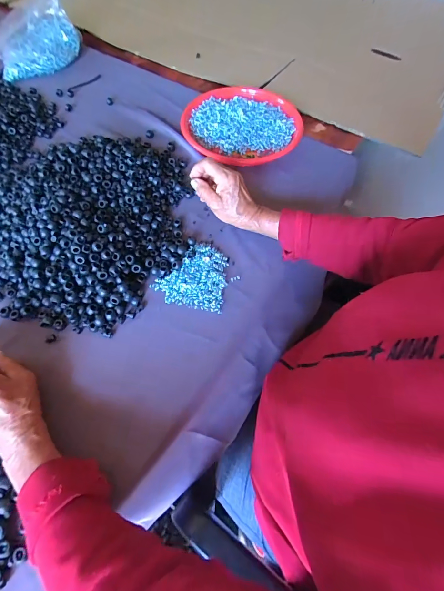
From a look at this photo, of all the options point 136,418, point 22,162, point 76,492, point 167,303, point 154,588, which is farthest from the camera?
point 22,162

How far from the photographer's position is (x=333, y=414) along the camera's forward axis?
25.2cm

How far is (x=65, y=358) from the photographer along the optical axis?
428 mm

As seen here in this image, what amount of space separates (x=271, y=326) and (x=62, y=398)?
310 mm

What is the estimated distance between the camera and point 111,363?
1.403ft

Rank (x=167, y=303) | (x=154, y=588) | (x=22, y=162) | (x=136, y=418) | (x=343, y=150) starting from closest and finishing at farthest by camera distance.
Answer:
1. (x=154, y=588)
2. (x=136, y=418)
3. (x=167, y=303)
4. (x=22, y=162)
5. (x=343, y=150)

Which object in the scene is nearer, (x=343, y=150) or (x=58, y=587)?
(x=58, y=587)

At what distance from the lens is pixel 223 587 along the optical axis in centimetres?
24.2

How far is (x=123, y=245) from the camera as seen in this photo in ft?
1.557

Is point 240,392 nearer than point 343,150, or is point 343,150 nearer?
point 240,392

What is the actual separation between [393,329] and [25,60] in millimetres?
897

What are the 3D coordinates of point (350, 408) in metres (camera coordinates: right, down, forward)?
(0.089, 0.076, 0.240)

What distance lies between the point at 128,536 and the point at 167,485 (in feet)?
0.425

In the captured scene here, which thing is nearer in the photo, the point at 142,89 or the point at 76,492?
the point at 76,492

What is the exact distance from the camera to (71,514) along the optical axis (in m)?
0.302

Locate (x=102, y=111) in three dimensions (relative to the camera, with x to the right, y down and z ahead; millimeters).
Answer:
(-261, -405, 653)

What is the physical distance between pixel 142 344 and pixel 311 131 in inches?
22.08

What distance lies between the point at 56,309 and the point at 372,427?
0.399m

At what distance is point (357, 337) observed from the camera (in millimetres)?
304

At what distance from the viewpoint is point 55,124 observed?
619 millimetres

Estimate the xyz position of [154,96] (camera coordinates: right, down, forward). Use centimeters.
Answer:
(-15.3, -45.0, 67.3)

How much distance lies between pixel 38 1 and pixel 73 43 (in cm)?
11.1

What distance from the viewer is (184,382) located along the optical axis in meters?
0.436
